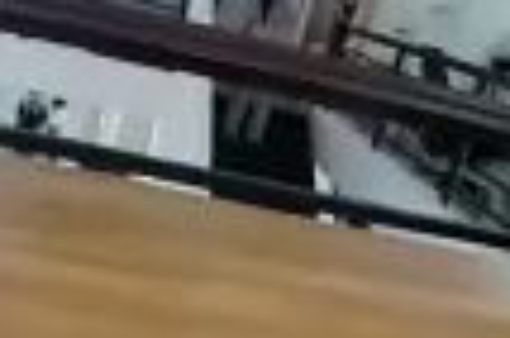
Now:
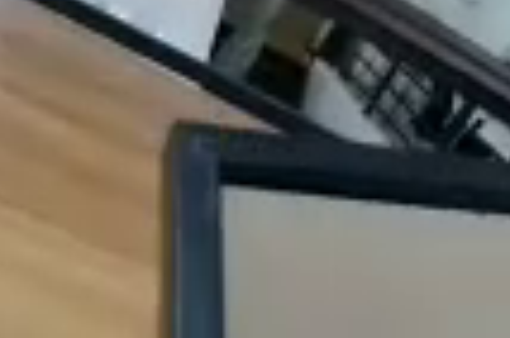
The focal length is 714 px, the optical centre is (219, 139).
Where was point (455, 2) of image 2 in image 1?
[429, 15]
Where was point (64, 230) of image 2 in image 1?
out of view
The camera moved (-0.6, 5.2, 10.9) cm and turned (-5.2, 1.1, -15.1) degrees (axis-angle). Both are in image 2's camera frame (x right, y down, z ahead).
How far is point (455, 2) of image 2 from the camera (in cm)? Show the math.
Match in image 1: (429, 15)
Lens distortion: too large to triangulate
Depth ≈ 595.4 cm
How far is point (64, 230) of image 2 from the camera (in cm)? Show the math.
Match in image 1: out of view, so can't triangulate
Depth ≈ 45.3 cm
